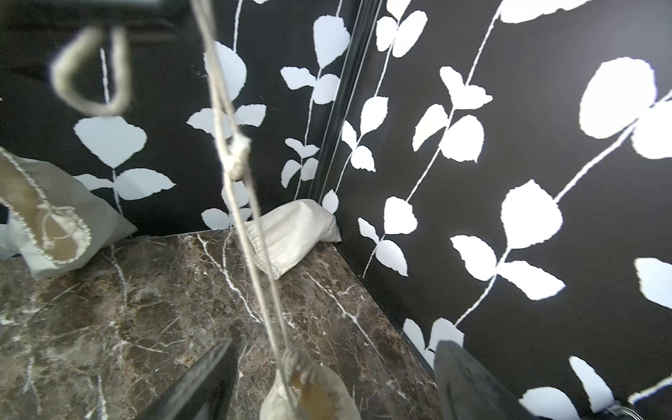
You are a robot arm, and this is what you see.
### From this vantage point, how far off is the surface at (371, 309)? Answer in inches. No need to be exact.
23 inches

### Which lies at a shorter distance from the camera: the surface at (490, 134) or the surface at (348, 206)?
the surface at (490, 134)

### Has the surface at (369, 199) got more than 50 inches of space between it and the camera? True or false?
false

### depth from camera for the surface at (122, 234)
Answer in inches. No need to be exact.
20 inches

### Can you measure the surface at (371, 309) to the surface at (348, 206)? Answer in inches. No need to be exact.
11 inches

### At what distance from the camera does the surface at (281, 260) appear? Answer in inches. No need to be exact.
23 inches

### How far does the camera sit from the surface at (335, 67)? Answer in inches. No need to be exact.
24 inches

